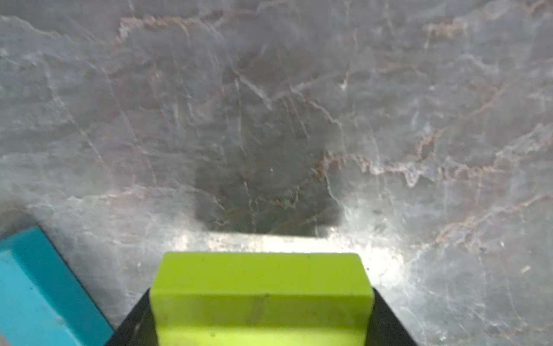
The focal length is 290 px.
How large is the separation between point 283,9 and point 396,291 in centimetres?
11.4

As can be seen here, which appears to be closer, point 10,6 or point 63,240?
point 10,6

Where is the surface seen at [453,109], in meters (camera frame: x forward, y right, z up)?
(0.100, 0.059, 0.021)

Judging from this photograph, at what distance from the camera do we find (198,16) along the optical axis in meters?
0.086

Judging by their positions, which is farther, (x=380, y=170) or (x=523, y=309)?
(x=523, y=309)

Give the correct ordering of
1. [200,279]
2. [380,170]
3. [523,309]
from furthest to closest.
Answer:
1. [523,309]
2. [380,170]
3. [200,279]

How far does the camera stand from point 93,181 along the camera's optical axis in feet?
0.353

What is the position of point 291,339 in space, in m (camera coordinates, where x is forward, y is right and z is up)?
(0.089, 0.004, -0.044)

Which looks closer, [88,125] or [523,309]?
[88,125]

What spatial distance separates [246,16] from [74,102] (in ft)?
0.218

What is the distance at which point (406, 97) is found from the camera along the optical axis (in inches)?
3.84

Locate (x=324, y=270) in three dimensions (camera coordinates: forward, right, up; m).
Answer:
(0.087, 0.013, -0.026)

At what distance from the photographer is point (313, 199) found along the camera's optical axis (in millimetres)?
112

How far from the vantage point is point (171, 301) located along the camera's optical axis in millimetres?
81

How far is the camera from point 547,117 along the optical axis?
10.2cm

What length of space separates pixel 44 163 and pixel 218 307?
0.276 ft

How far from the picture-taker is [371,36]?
0.090 m

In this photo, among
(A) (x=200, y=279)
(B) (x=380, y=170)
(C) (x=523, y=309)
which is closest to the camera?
(A) (x=200, y=279)

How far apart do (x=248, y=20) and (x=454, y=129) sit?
0.256 ft

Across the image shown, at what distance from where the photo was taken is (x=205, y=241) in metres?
0.118

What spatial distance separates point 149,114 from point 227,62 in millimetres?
33

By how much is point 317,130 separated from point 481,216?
7.1 centimetres

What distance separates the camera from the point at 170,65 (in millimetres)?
91
